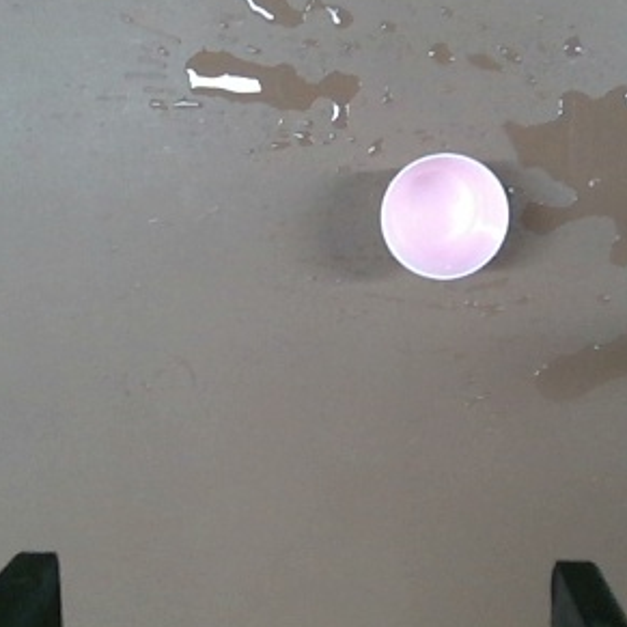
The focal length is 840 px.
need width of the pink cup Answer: 0.077 metres
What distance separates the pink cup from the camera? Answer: 0.537 metres
